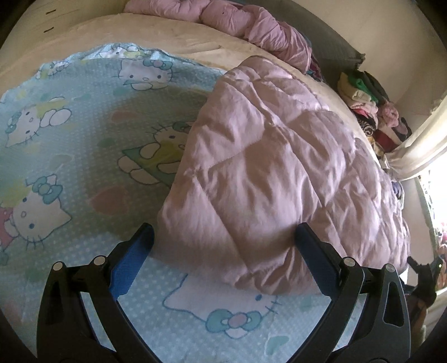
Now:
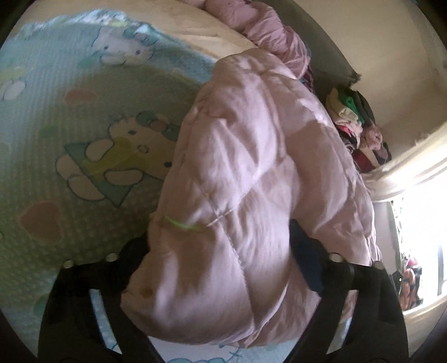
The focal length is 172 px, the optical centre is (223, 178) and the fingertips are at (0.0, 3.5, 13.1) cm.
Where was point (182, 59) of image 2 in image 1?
[197, 76]
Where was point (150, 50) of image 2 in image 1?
[169, 73]
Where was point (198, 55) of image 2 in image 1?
[209, 70]
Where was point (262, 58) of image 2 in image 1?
[257, 66]
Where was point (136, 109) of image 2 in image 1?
[171, 120]
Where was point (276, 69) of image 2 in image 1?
[270, 74]
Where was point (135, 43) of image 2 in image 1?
[155, 70]
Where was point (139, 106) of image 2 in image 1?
[173, 118]
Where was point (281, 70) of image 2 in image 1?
[275, 73]
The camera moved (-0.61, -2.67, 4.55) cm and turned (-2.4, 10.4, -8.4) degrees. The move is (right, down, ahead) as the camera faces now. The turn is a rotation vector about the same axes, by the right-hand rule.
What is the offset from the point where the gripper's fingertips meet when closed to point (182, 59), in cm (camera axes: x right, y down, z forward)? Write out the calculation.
Same point in image 1: (197, 76)
Lens distortion: too large to triangulate
Depth ~ 20.9 cm
Right of the camera ~ -6.2 cm
Down from the camera ~ -17.8 cm
From the fingertips = (right, down, depth) - fingertips = (-6.2, -17.8, 20.9) - (0.0, 3.5, 13.1) = (-6.2, -21.3, 7.8) cm
Between the fingers? no
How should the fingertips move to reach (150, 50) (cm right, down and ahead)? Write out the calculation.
Same point in image 1: (169, 73)
Lens distortion: too large to triangulate
Depth ~ 17.9 cm
Right of the camera ~ -10.4 cm
Down from the camera ~ -18.2 cm
From the fingertips = (right, down, depth) - fingertips = (-10.4, -18.2, 17.9) - (0.0, 3.5, 13.1) = (-10.4, -21.7, 4.8) cm
Between the fingers? no
